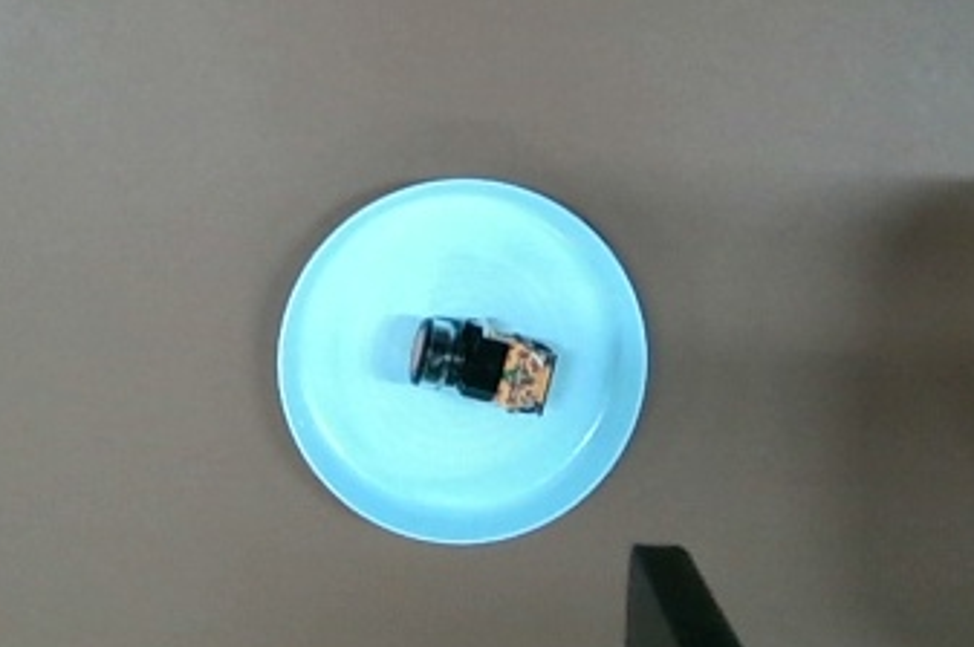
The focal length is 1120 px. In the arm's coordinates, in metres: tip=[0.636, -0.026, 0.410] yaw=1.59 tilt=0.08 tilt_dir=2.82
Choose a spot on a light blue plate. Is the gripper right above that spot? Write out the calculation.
Light blue plate: pixel (437, 466)
Spot straight below the gripper: (329, 293)
Error right in the picture ≈ 0.054 m
Error up in the picture ≈ -0.092 m
Picture right, in the arm's axes = (cos(yaw), sin(yaw)) = (cos(1.59), sin(1.59)) = (-0.019, 1.000)
Picture up, in the arm's axes = (-sin(yaw), cos(yaw)) = (-1.000, -0.019)
Move = error right · picture right + error up · picture up = 0.054 · (-0.019, 1.000) + (-0.092) · (-1.000, -0.019) = (0.091, 0.056) m
Target = tip + move = (0.636, -0.026) + (0.091, 0.056) = (0.727, 0.030) m
Distance to move = √(0.091² + 0.056²) = 0.107 m
Lined up (within 0.02 m)? 0.107 ≥ 0.02, so no
